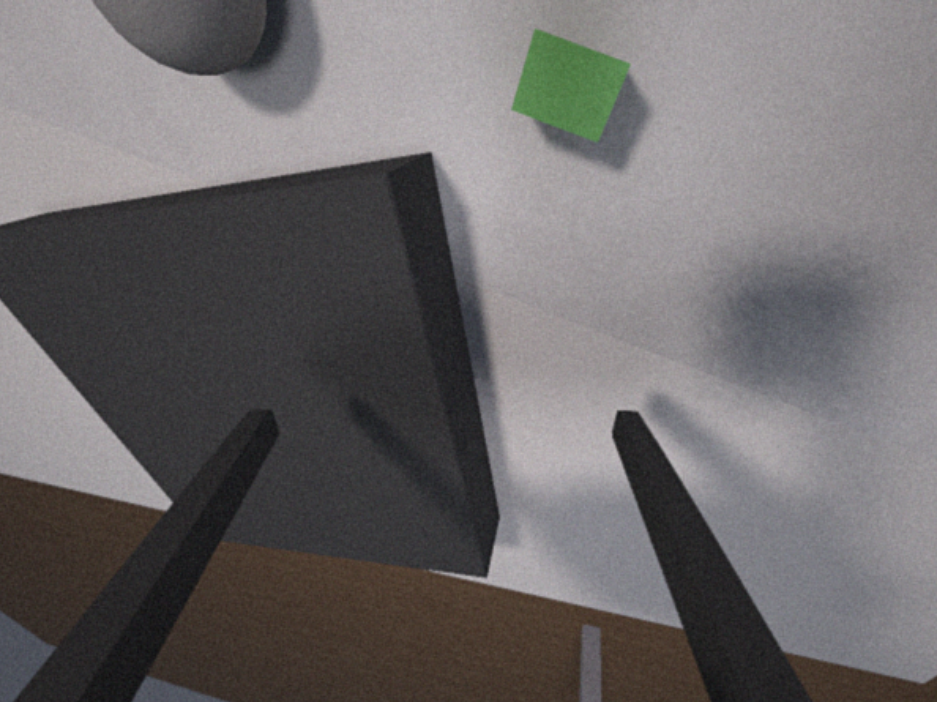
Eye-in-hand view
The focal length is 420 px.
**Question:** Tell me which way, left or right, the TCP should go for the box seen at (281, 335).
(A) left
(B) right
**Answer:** A

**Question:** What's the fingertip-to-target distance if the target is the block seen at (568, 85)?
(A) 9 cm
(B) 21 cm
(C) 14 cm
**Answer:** A

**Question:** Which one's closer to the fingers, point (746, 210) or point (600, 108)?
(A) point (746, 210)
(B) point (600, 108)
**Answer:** B

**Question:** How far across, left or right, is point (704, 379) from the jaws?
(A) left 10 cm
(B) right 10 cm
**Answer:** B

